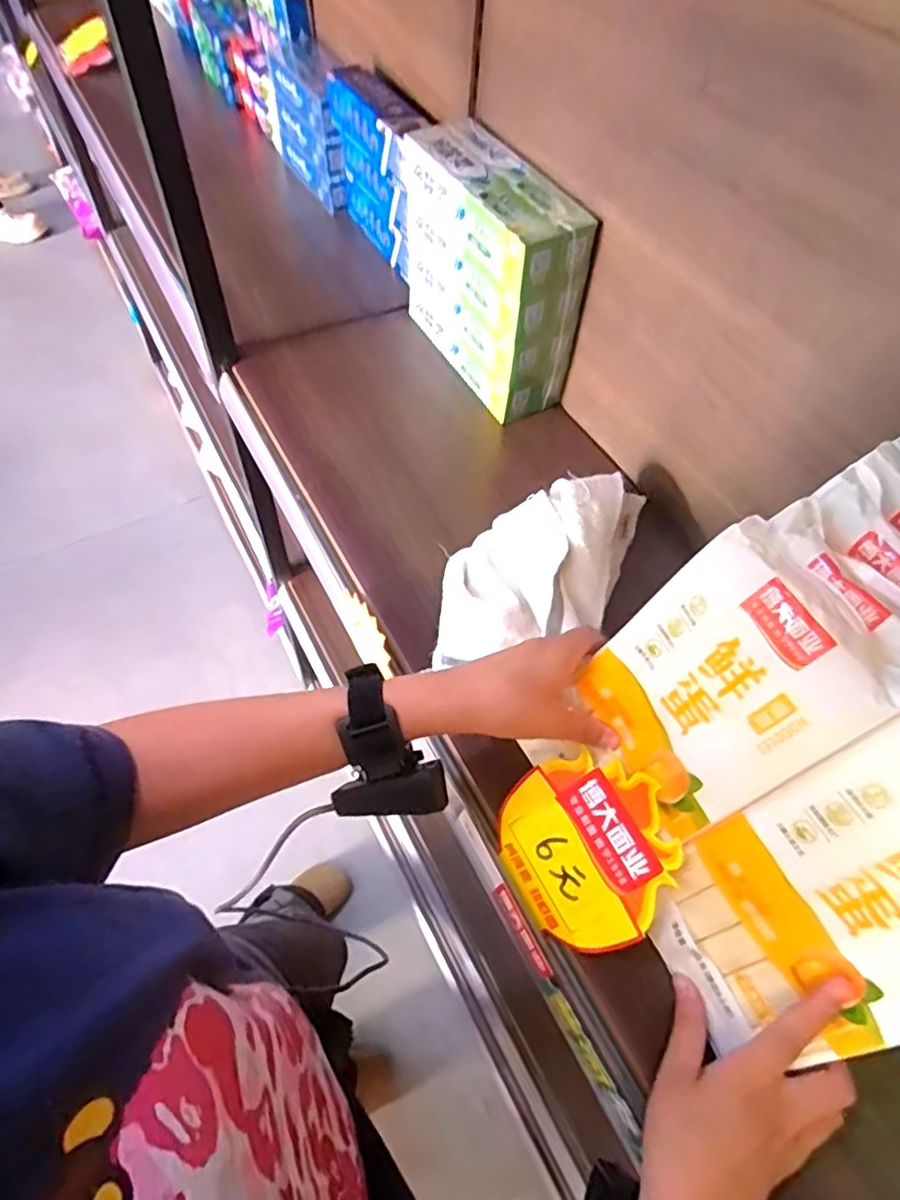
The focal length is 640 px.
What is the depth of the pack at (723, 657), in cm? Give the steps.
Endpoints: (628, 770), (887, 612)
Physical size ~ 18.8 cm
Size in the image = sqrt((887 - 628)**2 + (770 - 612)**2) = 303 px
Depth = focal length * physical size / size in the image = 640 * 18.8 / 303 = 39.7 cm
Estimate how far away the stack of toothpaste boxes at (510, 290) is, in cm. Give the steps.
Endpoints: (484, 126), (504, 425)
Physical size ~ 31.0 cm
Size in the image = sqrt((504 - 484)**2 + (425 - 126)**2) = 300 px
Depth = focal length * physical size / size in the image = 640 * 31.0 / 300 = 66.1 cm
